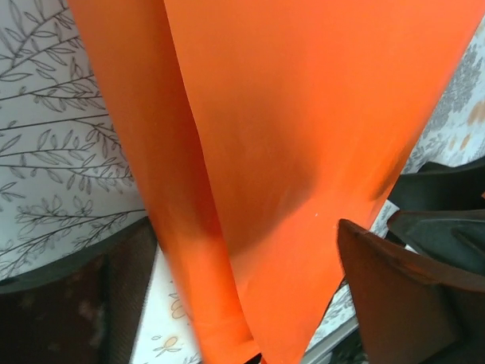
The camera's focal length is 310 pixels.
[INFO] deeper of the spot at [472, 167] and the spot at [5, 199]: the spot at [472, 167]
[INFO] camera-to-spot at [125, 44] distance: 9.2 centimeters
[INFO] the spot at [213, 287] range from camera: 16.7 centimeters
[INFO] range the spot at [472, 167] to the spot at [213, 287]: 23.7 centimeters
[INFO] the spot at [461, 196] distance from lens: 26.4 centimeters
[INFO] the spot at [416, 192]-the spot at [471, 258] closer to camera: the spot at [471, 258]
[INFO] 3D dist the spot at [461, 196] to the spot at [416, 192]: 3.6 centimeters
